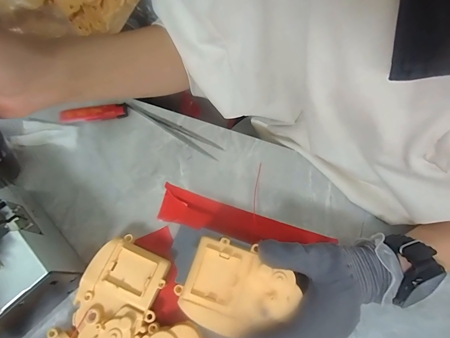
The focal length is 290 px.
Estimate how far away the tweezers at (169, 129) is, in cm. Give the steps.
Opposite edges: (128, 102), (222, 150)
Actual size parallel to the image plane: about 13.0 cm
Size in pixels = sqrt((222 - 128)^2 + (150 - 102)^2) = 106 px
Distance from the camera = focal length * actual size / size in pixels = 290 * 13.0 / 106 = 35.6 cm
